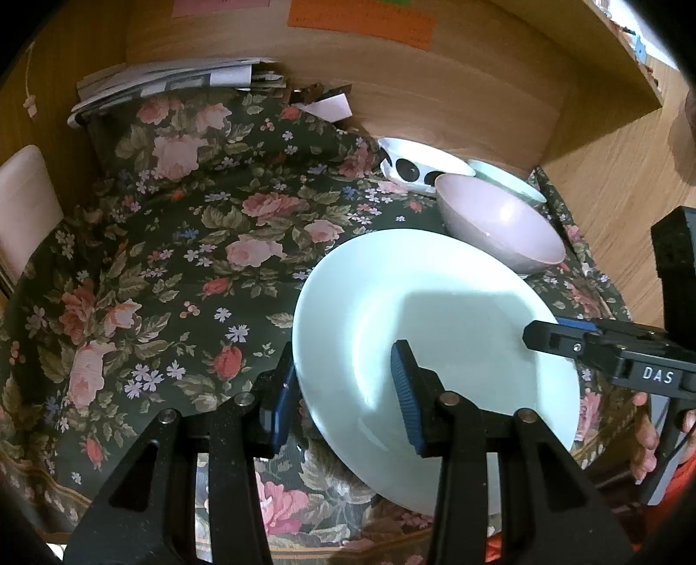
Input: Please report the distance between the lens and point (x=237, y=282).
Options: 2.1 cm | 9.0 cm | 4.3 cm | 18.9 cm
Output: 18.9 cm
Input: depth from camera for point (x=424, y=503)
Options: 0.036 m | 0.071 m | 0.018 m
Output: 0.071 m
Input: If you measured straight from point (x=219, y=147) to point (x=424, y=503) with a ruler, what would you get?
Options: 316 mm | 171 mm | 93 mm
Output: 316 mm
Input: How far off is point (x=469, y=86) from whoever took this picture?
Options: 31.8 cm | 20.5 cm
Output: 31.8 cm
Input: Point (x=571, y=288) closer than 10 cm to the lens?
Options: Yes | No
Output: No
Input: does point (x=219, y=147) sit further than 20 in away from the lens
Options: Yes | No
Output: No
